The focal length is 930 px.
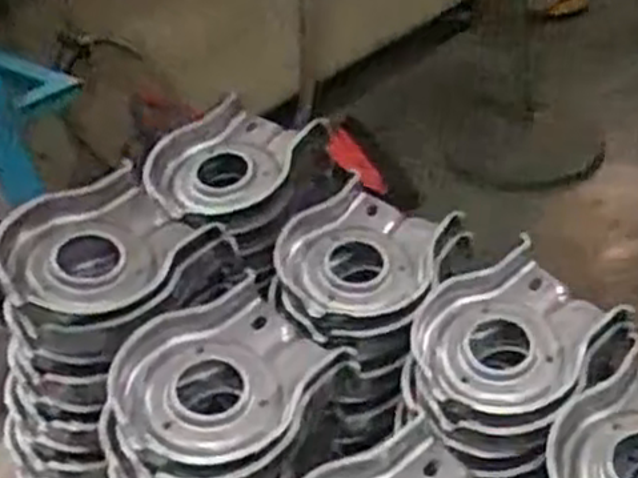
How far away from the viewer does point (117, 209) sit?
0.652 m

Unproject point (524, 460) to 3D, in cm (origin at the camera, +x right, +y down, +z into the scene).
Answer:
(11.8, 12.8, 52.2)

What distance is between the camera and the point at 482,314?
1.925 feet

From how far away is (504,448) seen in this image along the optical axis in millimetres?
524

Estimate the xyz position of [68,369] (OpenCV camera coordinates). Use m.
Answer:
(-0.148, 0.079, 0.589)

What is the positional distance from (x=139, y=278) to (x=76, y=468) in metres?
0.129

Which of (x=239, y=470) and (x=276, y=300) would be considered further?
(x=276, y=300)

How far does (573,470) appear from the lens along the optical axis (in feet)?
1.651

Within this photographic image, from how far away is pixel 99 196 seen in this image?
0.651 meters

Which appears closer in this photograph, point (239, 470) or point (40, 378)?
point (239, 470)

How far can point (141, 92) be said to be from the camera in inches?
87.68

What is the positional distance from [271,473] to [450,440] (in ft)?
0.341

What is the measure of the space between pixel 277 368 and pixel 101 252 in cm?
15.2

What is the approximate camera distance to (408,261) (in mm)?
645

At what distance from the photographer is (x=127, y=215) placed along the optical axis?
0.653 meters

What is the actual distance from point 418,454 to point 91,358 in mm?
208

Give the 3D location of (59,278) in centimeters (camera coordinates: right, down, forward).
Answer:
(-15.5, 2.5, 59.8)

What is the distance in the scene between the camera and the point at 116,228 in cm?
63.5

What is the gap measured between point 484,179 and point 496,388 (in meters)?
1.987

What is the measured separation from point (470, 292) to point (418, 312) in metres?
0.036
